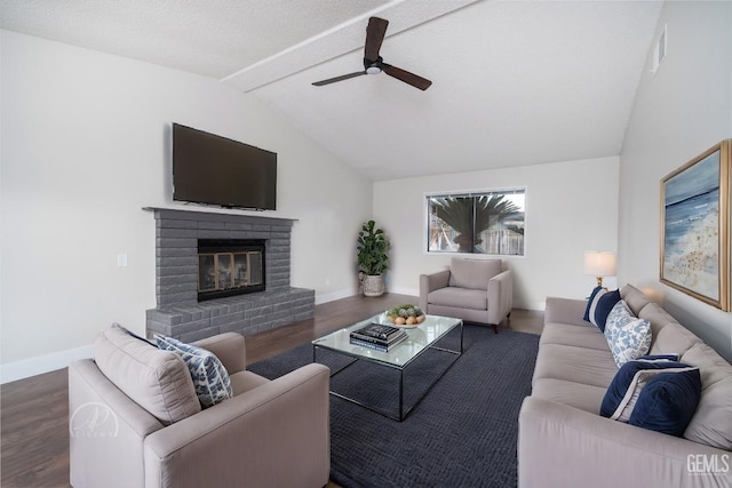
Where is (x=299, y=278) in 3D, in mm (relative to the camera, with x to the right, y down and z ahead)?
(-1033, 530, 5121)

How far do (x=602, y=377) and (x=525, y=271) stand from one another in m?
3.60

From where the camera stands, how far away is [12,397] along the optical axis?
2363 mm

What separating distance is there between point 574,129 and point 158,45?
15.1 ft

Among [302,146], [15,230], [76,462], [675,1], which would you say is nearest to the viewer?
[76,462]

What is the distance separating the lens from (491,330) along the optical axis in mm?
3969

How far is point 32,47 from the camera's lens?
2.67 meters

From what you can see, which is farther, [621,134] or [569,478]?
[621,134]

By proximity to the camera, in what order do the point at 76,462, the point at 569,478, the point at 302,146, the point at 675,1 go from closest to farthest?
the point at 569,478, the point at 76,462, the point at 675,1, the point at 302,146

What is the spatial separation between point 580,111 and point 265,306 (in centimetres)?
430

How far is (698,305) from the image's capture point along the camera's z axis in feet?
6.13

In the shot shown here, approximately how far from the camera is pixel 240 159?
416 centimetres

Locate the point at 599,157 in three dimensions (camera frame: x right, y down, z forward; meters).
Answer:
(3.28, -1.22, 4.65)

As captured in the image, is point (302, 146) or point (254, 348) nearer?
point (254, 348)

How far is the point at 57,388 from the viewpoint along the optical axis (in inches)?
99.1

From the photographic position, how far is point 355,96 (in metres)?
4.04

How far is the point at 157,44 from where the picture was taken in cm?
301

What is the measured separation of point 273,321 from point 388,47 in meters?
3.29

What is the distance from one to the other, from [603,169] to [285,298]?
15.5 ft

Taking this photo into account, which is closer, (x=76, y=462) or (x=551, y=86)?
(x=76, y=462)

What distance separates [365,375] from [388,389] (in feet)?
0.94

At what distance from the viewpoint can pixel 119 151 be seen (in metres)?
3.21

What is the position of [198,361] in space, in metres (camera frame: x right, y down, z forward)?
(-0.63, 0.44, 1.24)
